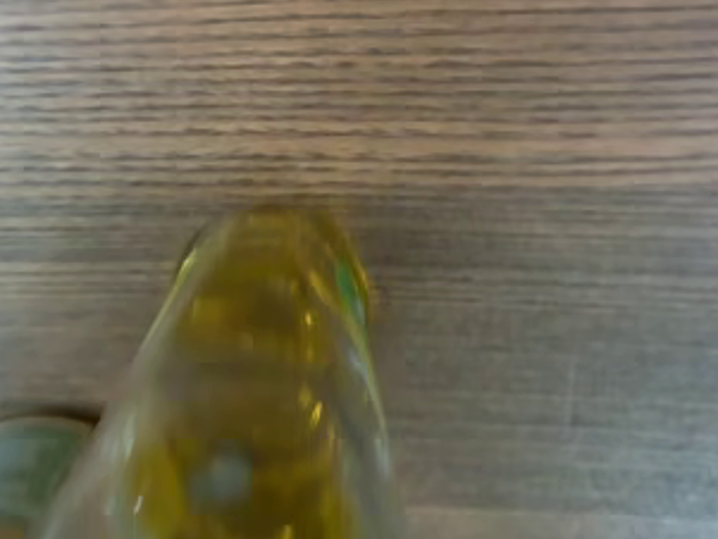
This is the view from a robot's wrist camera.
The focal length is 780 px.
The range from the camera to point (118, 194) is 17.4 centimeters.
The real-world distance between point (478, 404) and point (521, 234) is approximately 4.3 centimeters.
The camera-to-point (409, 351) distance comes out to 18.9 centimeters.
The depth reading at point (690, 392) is 19.6 centimeters.
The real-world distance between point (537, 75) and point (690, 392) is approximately 8.5 centimeters.
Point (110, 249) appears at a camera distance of 17.8 centimeters.
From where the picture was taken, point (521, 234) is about 18.3 centimeters away.
